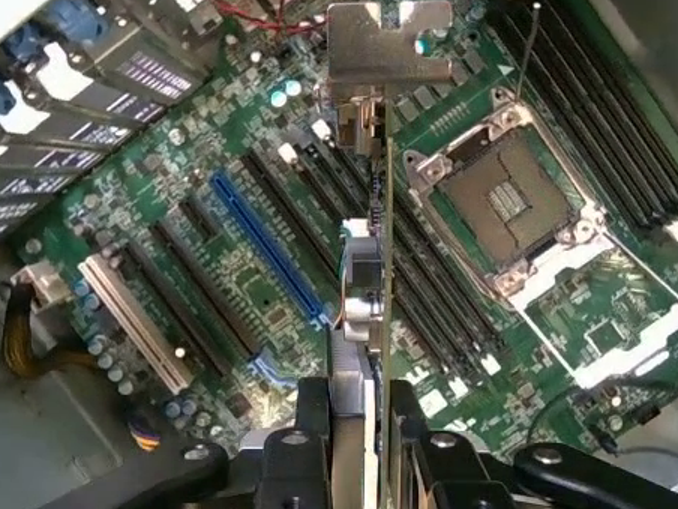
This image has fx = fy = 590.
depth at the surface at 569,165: 12.2 in.
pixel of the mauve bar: Not visible.
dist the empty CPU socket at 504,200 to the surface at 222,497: 9.7 in.
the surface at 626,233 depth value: 12.4 in.
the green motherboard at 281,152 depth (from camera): 11.4 in.
